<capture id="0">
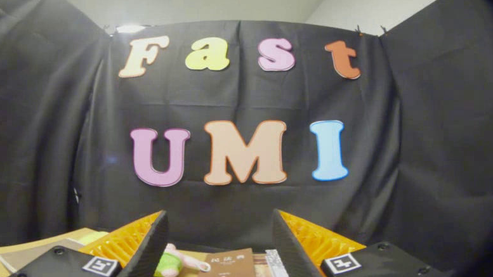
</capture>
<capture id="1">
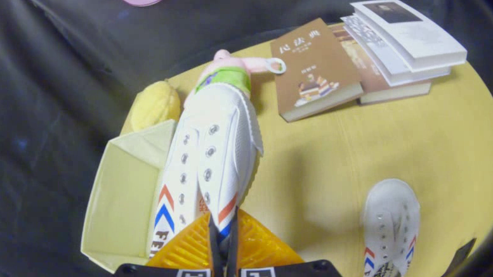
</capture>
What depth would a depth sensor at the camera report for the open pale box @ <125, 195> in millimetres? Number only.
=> 375
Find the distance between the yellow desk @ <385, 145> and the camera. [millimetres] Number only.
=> 310
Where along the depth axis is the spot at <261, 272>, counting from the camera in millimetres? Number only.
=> 67
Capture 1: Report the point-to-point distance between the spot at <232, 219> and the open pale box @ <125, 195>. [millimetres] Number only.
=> 366
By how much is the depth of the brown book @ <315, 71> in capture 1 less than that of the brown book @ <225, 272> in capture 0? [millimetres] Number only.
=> 122
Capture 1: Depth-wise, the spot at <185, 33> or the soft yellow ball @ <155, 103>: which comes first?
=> soft yellow ball @ <155, 103>
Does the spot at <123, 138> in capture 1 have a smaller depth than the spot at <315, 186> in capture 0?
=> yes
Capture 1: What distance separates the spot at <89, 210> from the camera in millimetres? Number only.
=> 288
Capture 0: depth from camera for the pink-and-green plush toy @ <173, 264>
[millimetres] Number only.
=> 477
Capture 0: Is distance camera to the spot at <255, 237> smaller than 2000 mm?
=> yes
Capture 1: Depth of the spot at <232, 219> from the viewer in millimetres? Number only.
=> 120
